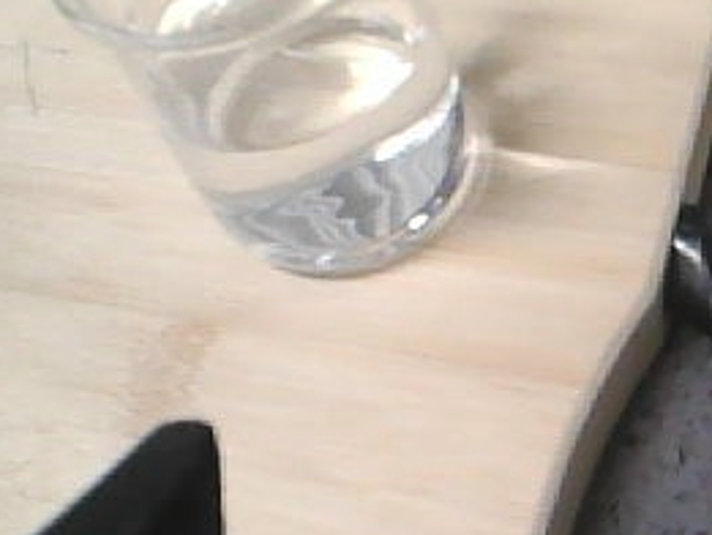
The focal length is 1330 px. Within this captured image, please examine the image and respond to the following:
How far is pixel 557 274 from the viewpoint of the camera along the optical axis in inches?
7.91

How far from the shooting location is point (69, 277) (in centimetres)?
22.6

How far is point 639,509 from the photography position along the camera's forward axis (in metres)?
0.196

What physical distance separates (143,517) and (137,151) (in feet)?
0.476

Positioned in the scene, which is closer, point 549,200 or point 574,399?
point 574,399

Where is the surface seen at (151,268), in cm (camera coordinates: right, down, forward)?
(-3.2, 0.0, 22.2)

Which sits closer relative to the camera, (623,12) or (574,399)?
(574,399)

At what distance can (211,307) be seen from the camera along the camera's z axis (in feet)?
0.706

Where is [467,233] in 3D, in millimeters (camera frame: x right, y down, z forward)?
(17, -5, 210)

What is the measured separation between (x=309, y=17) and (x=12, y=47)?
10.8 centimetres

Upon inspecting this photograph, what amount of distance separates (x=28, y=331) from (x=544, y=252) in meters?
0.082

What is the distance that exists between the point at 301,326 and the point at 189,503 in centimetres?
10.5

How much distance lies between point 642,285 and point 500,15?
63 mm

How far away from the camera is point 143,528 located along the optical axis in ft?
0.323

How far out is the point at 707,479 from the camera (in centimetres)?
19.5

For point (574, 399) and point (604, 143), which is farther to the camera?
point (604, 143)

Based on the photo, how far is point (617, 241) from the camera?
201 mm

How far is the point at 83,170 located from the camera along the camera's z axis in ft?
0.784

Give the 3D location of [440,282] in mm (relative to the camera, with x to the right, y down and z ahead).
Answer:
(13, 2, 206)

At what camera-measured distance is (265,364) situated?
0.678 feet

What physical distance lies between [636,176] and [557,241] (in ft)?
0.056
